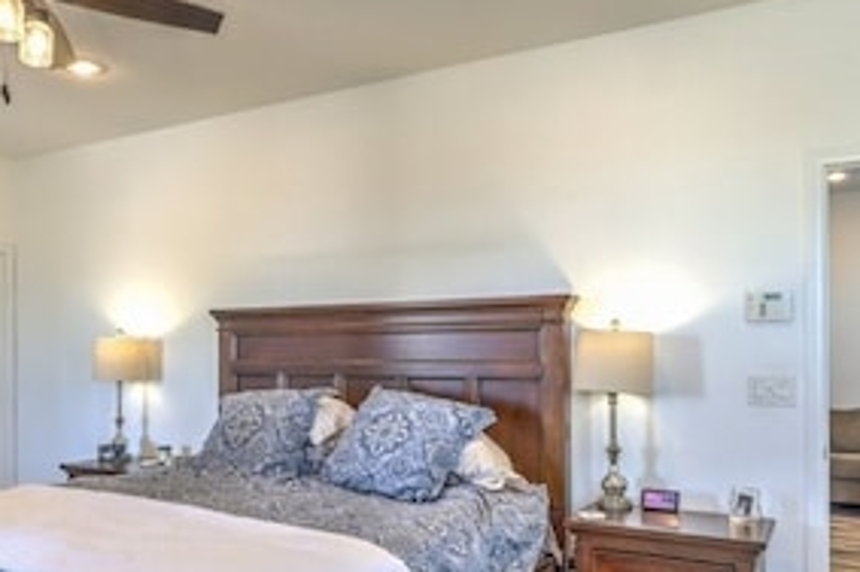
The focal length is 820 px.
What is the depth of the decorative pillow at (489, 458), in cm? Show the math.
Edge pixels: (471, 439), (519, 487)
Real size ≈ 27.9 cm
Size in the image = √((519 - 471)² + (487 - 439)²) = 68 px
Distance = focal length · real size / size in the image = 820 · 27.9 / 68 = 336.4 cm
